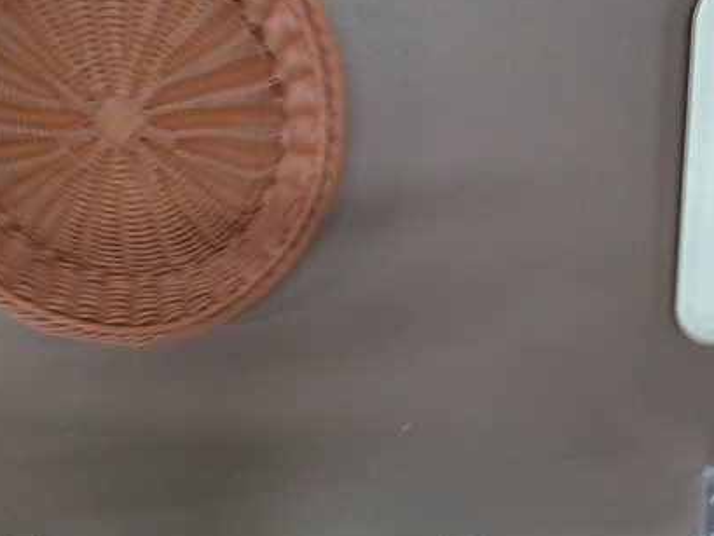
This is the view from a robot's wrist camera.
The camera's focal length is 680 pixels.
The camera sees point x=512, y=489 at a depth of 57.7 centimetres.
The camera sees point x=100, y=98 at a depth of 46.0 centimetres.
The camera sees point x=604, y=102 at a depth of 49.3 centimetres.
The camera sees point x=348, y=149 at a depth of 48.5 centimetres.
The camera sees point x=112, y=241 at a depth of 47.9 centimetres.
